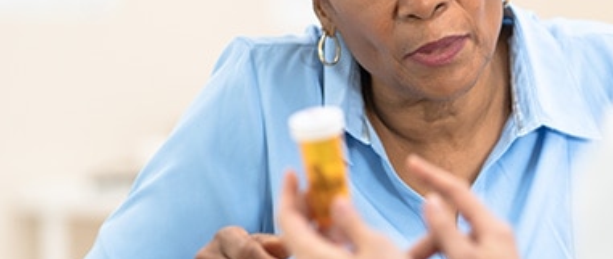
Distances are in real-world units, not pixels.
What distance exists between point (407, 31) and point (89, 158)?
2687 mm

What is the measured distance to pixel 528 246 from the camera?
1.67 m

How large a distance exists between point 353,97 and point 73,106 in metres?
2.51

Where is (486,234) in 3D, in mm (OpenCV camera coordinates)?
(141, 82, 1070)

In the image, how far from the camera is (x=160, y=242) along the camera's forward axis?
5.64ft

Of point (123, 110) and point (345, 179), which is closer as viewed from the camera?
point (345, 179)

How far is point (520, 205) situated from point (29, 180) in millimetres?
2633

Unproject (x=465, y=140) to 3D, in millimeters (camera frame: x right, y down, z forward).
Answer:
(209, 15, 1791)

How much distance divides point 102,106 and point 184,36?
13.3 inches

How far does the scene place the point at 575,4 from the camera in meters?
4.98

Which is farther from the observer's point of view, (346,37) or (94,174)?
(94,174)

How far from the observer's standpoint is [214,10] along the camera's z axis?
4.33m

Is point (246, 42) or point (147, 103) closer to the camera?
point (246, 42)

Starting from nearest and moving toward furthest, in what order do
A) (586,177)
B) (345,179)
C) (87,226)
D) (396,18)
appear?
(586,177), (345,179), (396,18), (87,226)

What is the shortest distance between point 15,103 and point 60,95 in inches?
5.5

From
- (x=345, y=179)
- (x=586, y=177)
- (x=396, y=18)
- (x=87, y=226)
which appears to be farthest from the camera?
(x=87, y=226)

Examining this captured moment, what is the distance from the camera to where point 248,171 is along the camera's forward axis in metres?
1.73

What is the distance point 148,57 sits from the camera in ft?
14.0

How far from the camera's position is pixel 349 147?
1757mm

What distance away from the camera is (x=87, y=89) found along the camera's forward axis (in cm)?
418

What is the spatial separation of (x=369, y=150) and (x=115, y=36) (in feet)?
8.34

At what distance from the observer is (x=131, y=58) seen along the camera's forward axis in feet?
13.9

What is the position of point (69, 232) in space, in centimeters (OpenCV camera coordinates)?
(-69, 30, 409)
